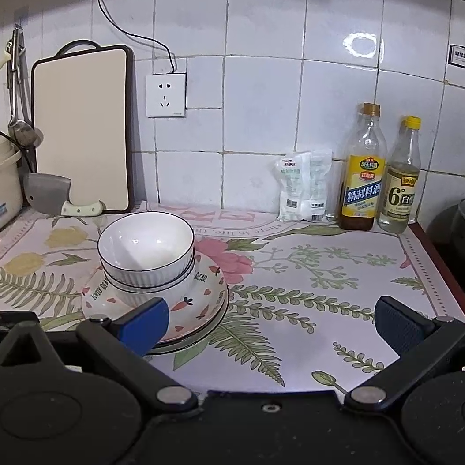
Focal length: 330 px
(1) Counting the cleaver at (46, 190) and the socket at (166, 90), how many lie further left in the image than the socket: none or one?
Solution: one
(2) To move the view from the cleaver over to the socket, should the frame pan left or right?
Solution: right
(3) Scanning upward from the bottom edge of the image, which of the socket or the cleaver do you hit last?
Solution: the socket
